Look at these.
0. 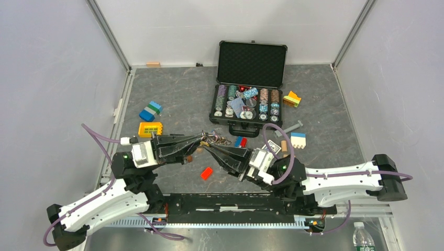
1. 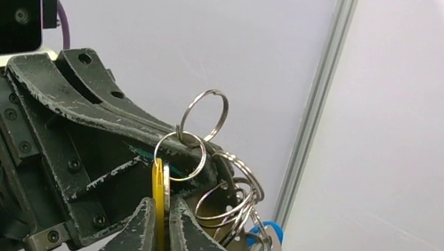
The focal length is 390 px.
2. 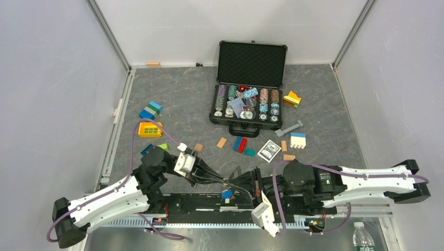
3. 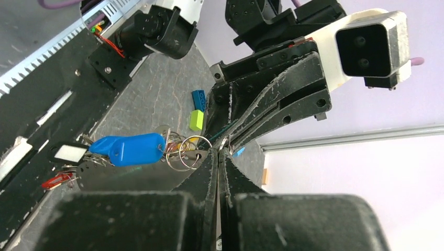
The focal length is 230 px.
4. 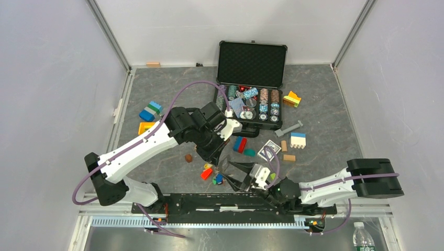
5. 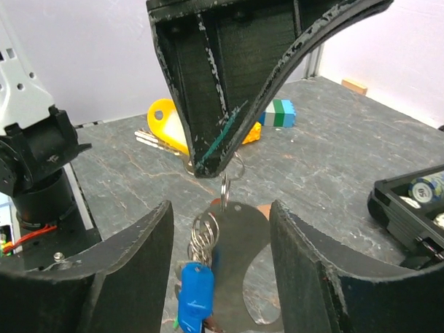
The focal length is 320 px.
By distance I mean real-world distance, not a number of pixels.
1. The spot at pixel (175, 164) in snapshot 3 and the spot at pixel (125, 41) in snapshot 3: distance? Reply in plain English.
Measured in 3D, the distance from the spot at pixel (175, 164) in snapshot 3 to the spot at pixel (125, 41) in snapshot 3 is 35.1 cm.
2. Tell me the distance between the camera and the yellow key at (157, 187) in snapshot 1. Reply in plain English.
The depth at the yellow key at (157, 187) in snapshot 1 is 13.5 cm.
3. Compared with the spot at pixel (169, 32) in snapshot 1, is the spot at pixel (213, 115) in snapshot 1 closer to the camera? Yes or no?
no
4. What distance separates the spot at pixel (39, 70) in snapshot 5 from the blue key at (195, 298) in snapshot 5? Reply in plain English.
Measured point to point, the spot at pixel (39, 70) in snapshot 5 and the blue key at (195, 298) in snapshot 5 are 56.7 cm apart.
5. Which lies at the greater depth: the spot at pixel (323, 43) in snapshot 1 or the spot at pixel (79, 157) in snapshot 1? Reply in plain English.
Of the spot at pixel (323, 43) in snapshot 1 and the spot at pixel (79, 157) in snapshot 1, the one with the larger depth is the spot at pixel (323, 43) in snapshot 1.
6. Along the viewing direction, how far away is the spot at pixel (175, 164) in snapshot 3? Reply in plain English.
Along the camera's viewing axis, the spot at pixel (175, 164) in snapshot 3 is 15.8 cm out.
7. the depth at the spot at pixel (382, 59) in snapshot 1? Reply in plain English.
The distance between the lens and the spot at pixel (382, 59) in snapshot 1 is 86.6 cm.
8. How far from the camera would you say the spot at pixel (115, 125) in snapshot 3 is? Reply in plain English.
The picture puts the spot at pixel (115, 125) in snapshot 3 at a depth of 41.1 cm.
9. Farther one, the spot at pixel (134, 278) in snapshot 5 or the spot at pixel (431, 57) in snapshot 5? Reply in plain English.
When the spot at pixel (134, 278) in snapshot 5 and the spot at pixel (431, 57) in snapshot 5 are compared by camera distance, the farther is the spot at pixel (431, 57) in snapshot 5.
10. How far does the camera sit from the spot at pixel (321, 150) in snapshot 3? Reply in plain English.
The spot at pixel (321, 150) in snapshot 3 lies at roughly 96.7 cm from the camera.
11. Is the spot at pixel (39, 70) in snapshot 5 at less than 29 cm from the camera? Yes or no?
no
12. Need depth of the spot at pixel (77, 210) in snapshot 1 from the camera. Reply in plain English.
The estimated depth of the spot at pixel (77, 210) in snapshot 1 from the camera is 17.2 cm.
